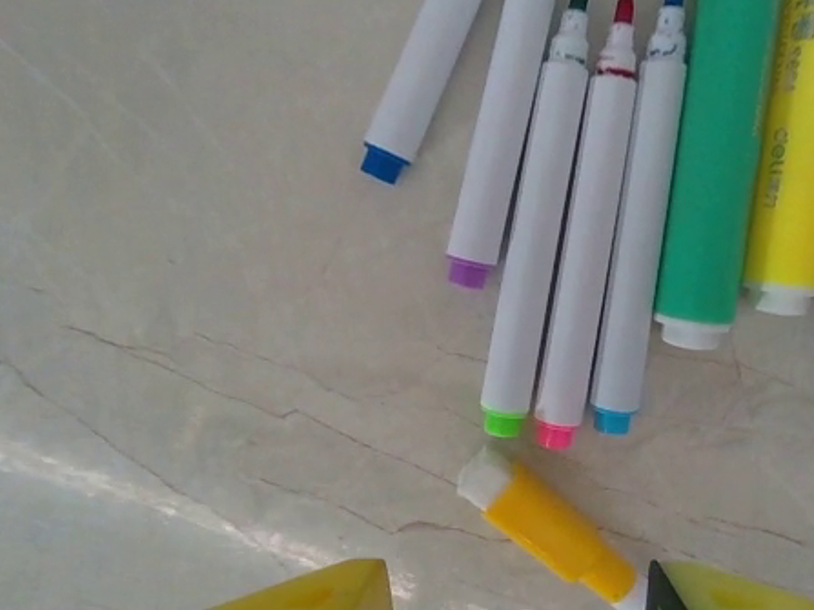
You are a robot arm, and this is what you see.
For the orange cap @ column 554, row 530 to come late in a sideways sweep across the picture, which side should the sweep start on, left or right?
Left.
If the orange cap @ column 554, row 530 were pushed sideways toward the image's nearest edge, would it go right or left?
Right.
